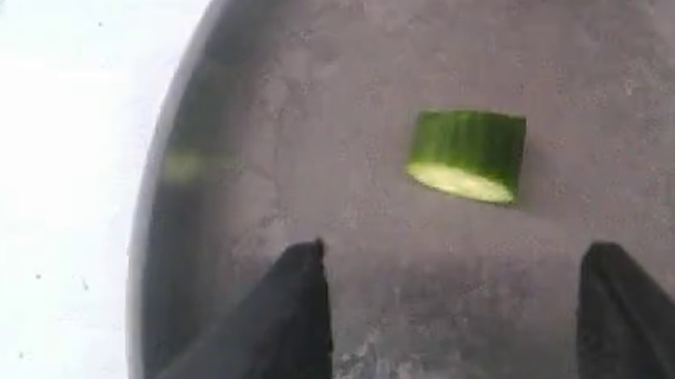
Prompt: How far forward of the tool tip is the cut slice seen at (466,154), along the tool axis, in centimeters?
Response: Around 3.4 centimeters to go.

